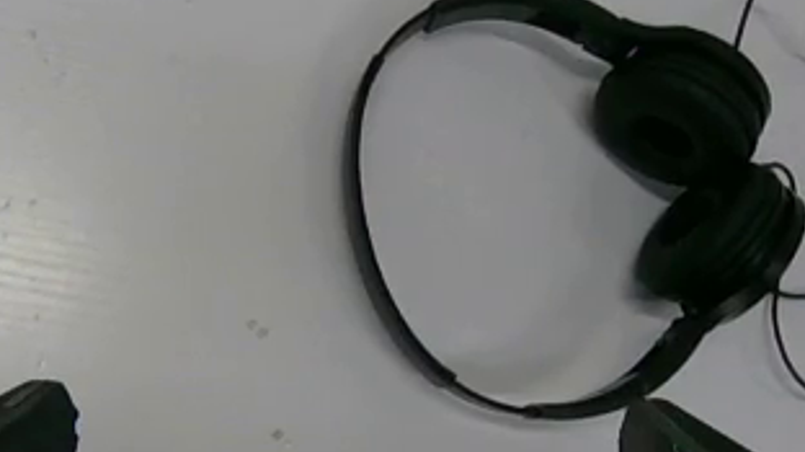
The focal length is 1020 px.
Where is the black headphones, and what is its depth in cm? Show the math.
Pixel: (682, 107)
Opposite edges: (344, 148), (780, 274)
Size in pixels = √((780 - 344)² + (274 - 148)²) = 454 px
Actual size ≈ 17.8 cm
Depth = focal length · actual size / size in pixels = 1020 · 17.8 / 454 = 40.0 cm
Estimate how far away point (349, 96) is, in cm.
40.1
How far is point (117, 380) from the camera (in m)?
0.361
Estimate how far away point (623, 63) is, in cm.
40.6
